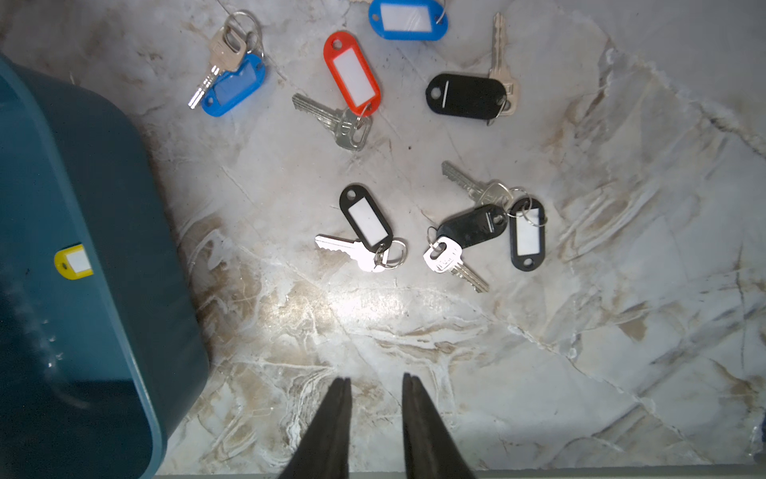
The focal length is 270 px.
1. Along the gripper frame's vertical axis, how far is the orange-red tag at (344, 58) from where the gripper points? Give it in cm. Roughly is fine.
Shift 11 centimeters up.
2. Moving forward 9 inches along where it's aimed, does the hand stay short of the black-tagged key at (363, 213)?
No.
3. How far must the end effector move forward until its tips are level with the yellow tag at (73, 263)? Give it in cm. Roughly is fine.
11 centimeters along the approach axis.
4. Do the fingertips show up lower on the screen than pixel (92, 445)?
No.
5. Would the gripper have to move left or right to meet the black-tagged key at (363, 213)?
left
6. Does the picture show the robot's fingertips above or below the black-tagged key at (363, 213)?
In the picture, the robot's fingertips are below the black-tagged key at (363, 213).
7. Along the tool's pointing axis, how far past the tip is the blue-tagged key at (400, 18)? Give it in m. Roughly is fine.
Something like 0.12 meters.
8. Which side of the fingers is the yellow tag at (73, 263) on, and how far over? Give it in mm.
229 millimeters left, roughly.
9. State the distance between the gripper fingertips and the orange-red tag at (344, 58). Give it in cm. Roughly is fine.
Estimated at 17 centimeters.
